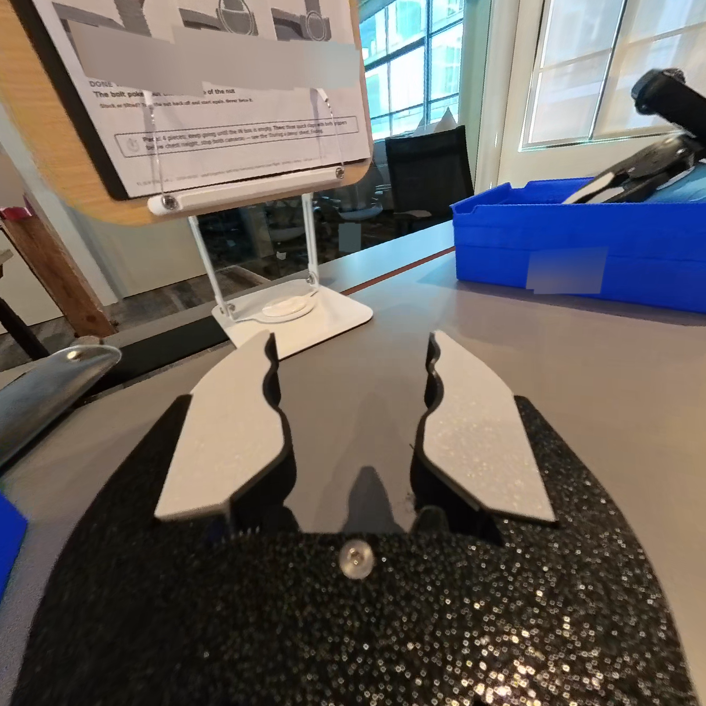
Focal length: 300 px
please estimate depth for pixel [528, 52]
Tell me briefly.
Measured from the camera, pixel [528, 52] is 3.133 metres away.

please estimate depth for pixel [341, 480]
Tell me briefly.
Measured from the camera, pixel [341, 480] is 0.190 metres away.

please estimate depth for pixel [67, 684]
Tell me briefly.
Measured from the camera, pixel [67, 684] is 0.040 metres away.

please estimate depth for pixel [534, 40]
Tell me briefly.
Measured from the camera, pixel [534, 40] is 3.055 metres away.

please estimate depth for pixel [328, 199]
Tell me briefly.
Measured from the camera, pixel [328, 199] is 3.455 metres away.

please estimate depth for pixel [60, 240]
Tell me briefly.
Measured from the camera, pixel [60, 240] is 1.793 metres away.

